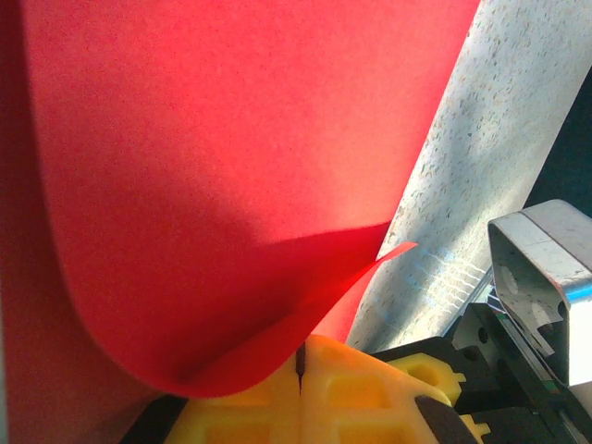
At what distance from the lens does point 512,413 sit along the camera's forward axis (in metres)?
0.12

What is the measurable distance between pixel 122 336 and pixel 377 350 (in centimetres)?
15.0

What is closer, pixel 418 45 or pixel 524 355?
pixel 418 45

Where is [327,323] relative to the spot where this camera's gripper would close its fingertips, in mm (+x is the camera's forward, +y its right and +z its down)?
(13, 8, -4)

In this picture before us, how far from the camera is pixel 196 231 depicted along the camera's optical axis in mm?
54

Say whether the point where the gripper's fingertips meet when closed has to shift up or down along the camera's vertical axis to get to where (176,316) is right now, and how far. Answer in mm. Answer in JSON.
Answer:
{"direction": "up", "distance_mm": 19}

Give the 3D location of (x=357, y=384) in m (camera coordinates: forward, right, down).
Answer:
(0.070, 0.012, 0.032)

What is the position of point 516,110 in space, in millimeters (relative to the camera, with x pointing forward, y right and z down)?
(196, 121, -61)

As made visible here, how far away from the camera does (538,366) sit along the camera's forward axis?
0.444 ft

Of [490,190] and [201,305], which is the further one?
[490,190]

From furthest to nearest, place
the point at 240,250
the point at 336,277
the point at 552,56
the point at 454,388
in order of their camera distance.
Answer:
the point at 552,56 → the point at 454,388 → the point at 336,277 → the point at 240,250

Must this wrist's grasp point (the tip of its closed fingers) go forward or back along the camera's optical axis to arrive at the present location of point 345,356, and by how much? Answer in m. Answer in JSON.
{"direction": "back", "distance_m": 0.017}

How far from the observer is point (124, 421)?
0.202 feet

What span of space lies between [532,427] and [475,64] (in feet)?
0.39

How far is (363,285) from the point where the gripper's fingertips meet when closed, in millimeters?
34

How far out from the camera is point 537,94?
22.7cm

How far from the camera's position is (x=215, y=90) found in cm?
4.7

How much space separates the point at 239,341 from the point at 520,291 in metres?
0.09

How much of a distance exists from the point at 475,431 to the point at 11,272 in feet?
0.45

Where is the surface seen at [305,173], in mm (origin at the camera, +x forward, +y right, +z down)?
(69, 2, -9)

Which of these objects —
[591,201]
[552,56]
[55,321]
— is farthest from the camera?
[591,201]

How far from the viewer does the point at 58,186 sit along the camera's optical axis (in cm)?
3.7

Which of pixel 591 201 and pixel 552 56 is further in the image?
pixel 591 201

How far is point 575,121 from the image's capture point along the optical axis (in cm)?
46.3

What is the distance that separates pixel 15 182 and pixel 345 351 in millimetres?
66

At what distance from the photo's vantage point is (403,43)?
0.08 meters
